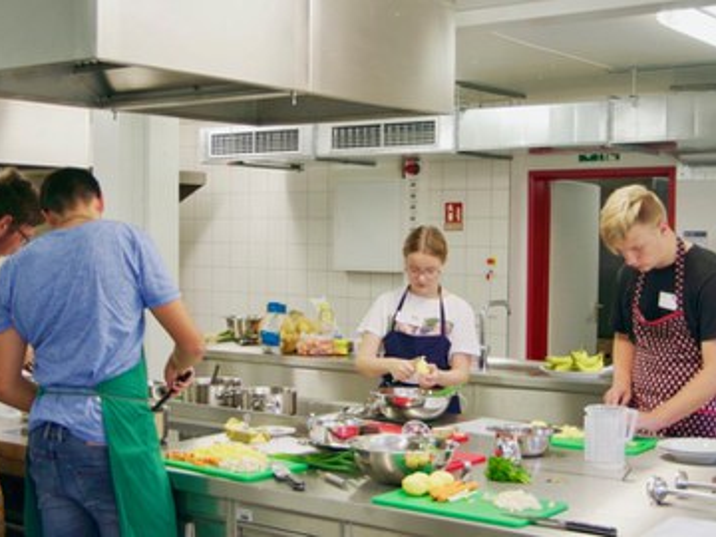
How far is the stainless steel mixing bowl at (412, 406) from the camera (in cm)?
361.3
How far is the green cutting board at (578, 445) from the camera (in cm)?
322.3
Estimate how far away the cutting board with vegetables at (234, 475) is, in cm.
285.4
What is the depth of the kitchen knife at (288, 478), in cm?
278.4
